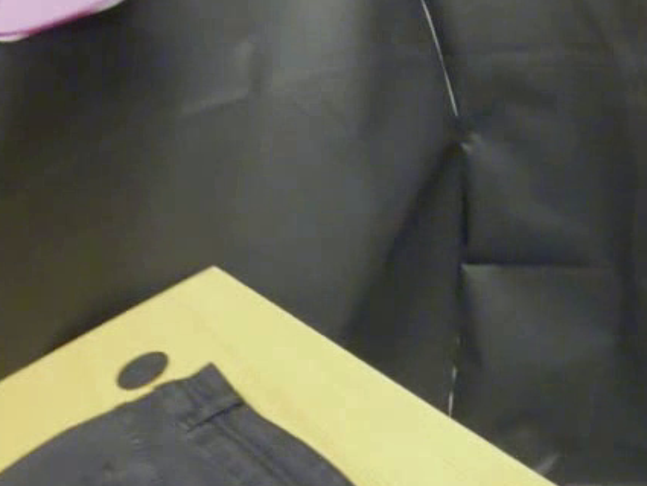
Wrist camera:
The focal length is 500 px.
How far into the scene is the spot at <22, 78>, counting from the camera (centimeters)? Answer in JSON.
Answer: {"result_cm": 40}
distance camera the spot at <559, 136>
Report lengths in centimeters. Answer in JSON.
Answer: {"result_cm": 62}
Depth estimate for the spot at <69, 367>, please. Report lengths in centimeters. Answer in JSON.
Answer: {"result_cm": 43}
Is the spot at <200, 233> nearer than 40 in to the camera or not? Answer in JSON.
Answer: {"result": true}
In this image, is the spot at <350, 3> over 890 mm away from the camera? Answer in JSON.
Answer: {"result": false}
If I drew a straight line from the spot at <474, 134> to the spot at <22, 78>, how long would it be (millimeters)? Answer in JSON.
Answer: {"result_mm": 586}
